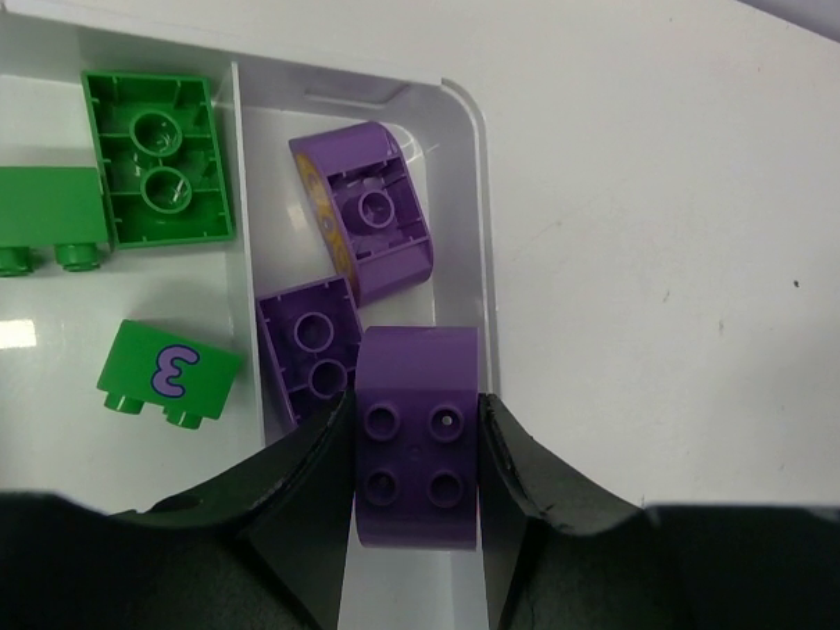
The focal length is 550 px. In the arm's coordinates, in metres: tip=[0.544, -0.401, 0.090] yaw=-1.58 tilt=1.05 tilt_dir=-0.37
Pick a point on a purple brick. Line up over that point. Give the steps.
Purple brick: at (418, 373)
Spot straight below the gripper: (418, 400)
Gap right in the picture ≈ -0.005 m
Gap up in the picture ≈ 0.007 m
Picture right, in the arm's axes = (cos(yaw), sin(yaw)) = (cos(-1.58), sin(-1.58)) = (-0.009, -1.000)
Picture up, in the arm's axes = (-sin(yaw), cos(yaw)) = (1.000, -0.009)
Move = gap right * picture right + gap up * picture up = -0.005 * (-0.009, -1.000) + 0.007 * (1.000, -0.009) = (0.007, 0.005) m
New position = tip + move = (0.544, -0.401) + (0.007, 0.005) = (0.551, -0.396) m
Length of the move = sqrt(0.007^2 + 0.005^2) = 0.009 m
Lined up to begin with (within 0.02 m)? 0.009 < 0.02, so yes
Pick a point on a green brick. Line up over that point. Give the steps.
Green brick: at (183, 375)
Spot straight below the gripper: (418, 400)
Gap right in the picture ≈ -0.056 m
Gap up in the picture ≈ 0.006 m
Picture right, in the arm's axes = (cos(yaw), sin(yaw)) = (cos(-1.58), sin(-1.58)) = (-0.009, -1.000)
Picture up, in the arm's axes = (-sin(yaw), cos(yaw)) = (1.000, -0.009)
Move = gap right * picture right + gap up * picture up = -0.056 * (-0.009, -1.000) + 0.006 * (1.000, -0.009) = (0.007, 0.056) m
New position = tip + move = (0.544, -0.401) + (0.007, 0.056) = (0.551, -0.345) m
Length of the move = sqrt(0.007^2 + 0.056^2) = 0.056 m
Lined up to begin with (within 0.02 m)? 0.056 >= 0.02, so no
